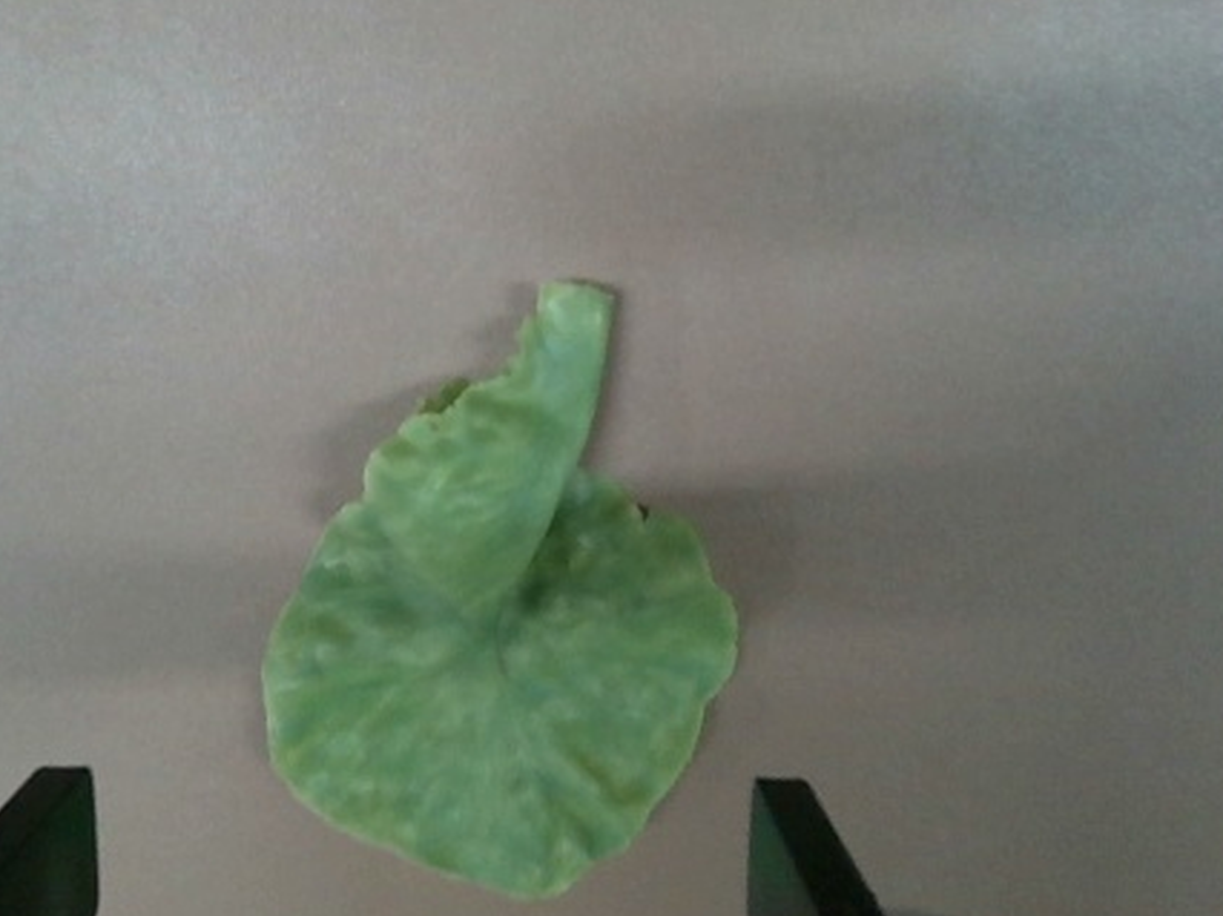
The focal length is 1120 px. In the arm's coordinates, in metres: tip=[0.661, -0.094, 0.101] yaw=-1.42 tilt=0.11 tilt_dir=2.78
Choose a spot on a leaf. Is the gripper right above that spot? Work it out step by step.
Leaf: pixel (503, 661)
Spot straight below the gripper: (467, 620)
Gap right in the image ≈ 0.007 m
Gap up in the image ≈ -0.016 m
Image right, in the arm's axes = (cos(yaw), sin(yaw)) = (cos(-1.42), sin(-1.42)) = (0.150, -0.989)
Image up, in the arm's axes = (-sin(yaw), cos(yaw)) = (0.989, 0.150)
Move = gap right · image right + gap up · image up = 0.007 · (0.150, -0.989) + (-0.016) · (0.989, 0.150) = (-0.015, -0.009) m
New position = tip + move = (0.661, -0.094) + (-0.015, -0.009) = (0.646, -0.103) m
Distance to move = √((-0.015)² + (-0.009)²) = 0.017 m
Lined up (within 0.02 m)? 0.017 < 0.02, so yes
